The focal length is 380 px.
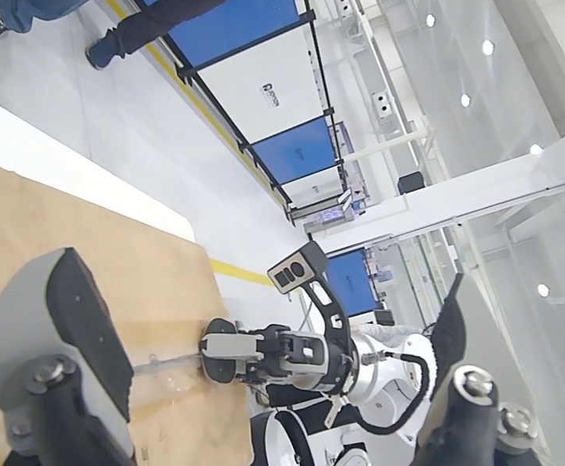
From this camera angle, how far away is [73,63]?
1699 mm

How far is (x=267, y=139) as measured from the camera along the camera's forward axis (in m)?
4.168

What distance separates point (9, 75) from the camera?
1288mm

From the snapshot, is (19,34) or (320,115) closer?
(19,34)

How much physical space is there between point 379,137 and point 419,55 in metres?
1.509

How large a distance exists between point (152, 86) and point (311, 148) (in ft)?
7.711

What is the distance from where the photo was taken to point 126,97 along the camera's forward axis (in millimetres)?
2076

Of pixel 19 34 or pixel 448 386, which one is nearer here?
pixel 448 386

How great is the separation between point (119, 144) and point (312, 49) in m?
1.994

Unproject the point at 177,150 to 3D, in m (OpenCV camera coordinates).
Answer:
(-0.705, -0.554, 2.532)

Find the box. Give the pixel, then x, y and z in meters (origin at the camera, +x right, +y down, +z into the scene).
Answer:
[18,253], at (-0.135, 0.010, 0.183)

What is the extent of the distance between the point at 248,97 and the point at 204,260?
11.059 feet

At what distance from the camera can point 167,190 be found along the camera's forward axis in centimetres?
222.4

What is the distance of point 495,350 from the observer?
0.089 meters

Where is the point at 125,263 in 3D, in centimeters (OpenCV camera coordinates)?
(-11.6, 2.3, 27.1)

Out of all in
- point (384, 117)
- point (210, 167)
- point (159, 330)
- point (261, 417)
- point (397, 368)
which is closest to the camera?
point (159, 330)

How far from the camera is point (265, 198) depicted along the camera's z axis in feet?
15.009

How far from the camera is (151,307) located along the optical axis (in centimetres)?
28.1
